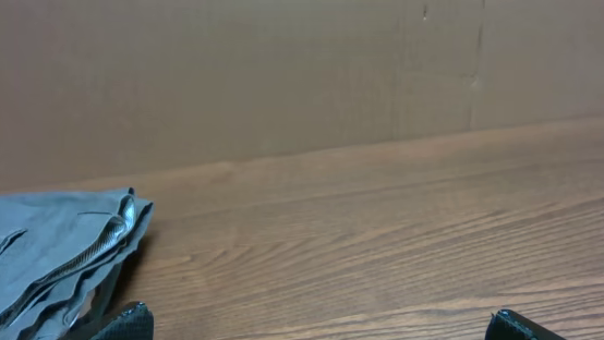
Operator: Along the gripper's pointing direction, how far is the fingertip plane from the grey cloth at (53, 238)? Roughly is fine.
Robot: 19 cm along the approach axis.
Operator: From the jaws, how far left or right is the grey cloth at (53, 238)? Roughly is fine.
Robot: Roughly 23 cm to the left.
